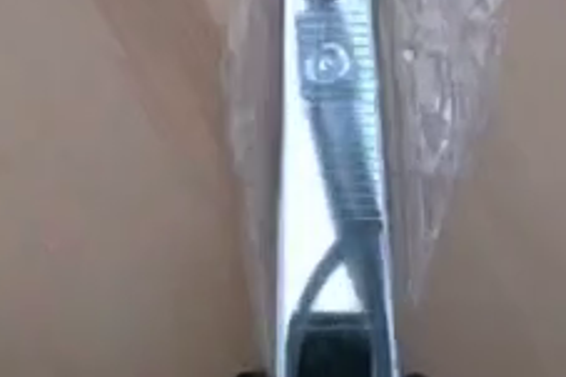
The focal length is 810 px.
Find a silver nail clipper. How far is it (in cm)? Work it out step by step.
Position in the image: (335, 335)
Edge pixels: (278, 248), (392, 248)
Span in pixels = 392 − 278 = 114 px
Physical span ≈ 1.4 cm
Depth = focal length × physical span ÷ span in pixels = 810 × 1.4 ÷ 114 = 9.9 cm
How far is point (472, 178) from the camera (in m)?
0.113
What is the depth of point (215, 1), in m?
0.114
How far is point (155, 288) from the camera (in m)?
0.113
